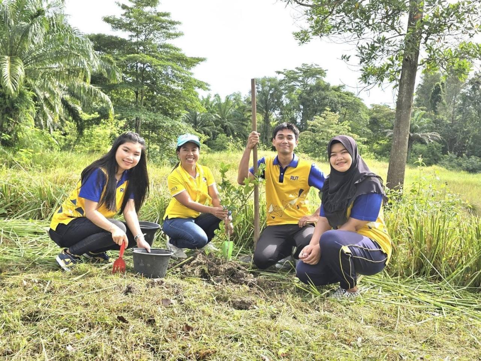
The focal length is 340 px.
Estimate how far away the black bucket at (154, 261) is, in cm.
256.1
